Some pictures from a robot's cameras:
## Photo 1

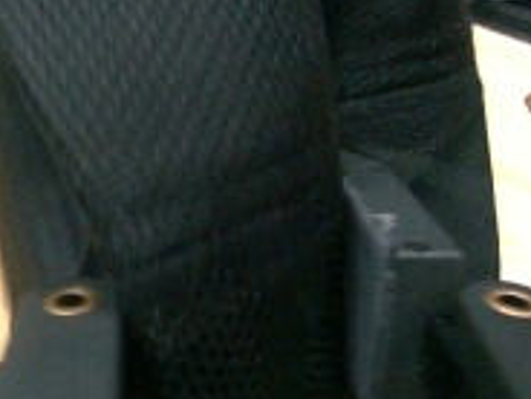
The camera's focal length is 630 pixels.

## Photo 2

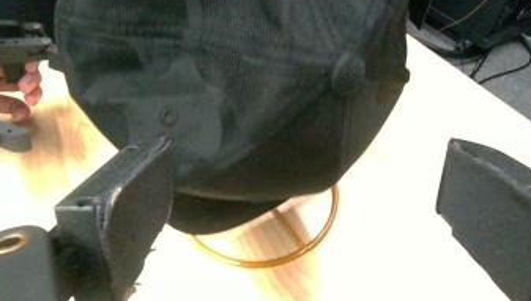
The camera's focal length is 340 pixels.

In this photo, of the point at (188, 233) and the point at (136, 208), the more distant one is the point at (188, 233).
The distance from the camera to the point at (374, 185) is 348 mm.
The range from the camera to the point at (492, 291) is 283 mm.
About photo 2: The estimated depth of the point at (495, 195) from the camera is 73 mm.
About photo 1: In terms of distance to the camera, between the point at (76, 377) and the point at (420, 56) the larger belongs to the point at (420, 56).
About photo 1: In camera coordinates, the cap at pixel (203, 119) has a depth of 84 mm.
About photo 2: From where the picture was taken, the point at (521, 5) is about 1447 mm away.
